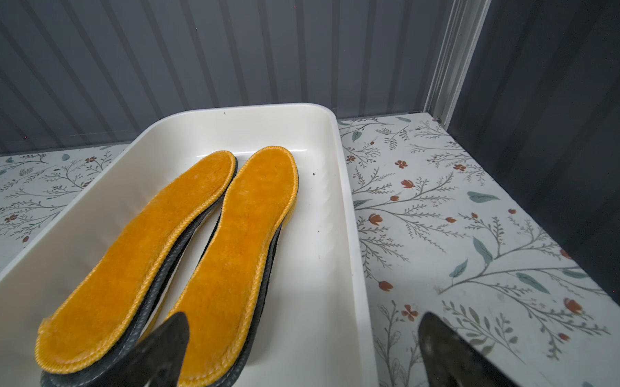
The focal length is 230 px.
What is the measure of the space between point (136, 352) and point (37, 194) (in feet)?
1.399

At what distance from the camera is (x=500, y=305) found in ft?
0.637

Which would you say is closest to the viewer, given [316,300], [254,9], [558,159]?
[316,300]

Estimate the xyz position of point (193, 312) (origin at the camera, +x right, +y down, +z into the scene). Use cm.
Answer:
(-8.2, 7.8, 16.0)

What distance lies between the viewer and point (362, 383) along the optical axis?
0.341 ft

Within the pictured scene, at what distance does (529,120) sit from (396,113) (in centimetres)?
21.4

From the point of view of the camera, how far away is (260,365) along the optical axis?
0.172 meters

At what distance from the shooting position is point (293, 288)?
21.1 centimetres

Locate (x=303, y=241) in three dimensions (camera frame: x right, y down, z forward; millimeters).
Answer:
(-8, 47, 246)

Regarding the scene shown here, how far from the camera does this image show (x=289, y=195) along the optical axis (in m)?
0.243

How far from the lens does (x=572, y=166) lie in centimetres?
23.1

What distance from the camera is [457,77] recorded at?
38.4cm

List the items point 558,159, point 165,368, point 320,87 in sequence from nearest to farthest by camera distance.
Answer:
1. point 165,368
2. point 558,159
3. point 320,87

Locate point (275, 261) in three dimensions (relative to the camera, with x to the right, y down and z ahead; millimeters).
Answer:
(-35, 64, 231)

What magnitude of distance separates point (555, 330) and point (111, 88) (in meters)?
0.641

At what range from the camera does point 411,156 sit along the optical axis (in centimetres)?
34.1

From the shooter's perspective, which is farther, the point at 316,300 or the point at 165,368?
the point at 316,300

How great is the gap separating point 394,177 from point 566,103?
172 millimetres

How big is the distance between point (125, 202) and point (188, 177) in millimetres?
68

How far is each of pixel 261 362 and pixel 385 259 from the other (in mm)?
137

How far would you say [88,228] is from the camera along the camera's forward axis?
21.0cm

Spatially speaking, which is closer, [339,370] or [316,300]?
[339,370]

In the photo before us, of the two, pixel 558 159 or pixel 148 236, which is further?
pixel 558 159
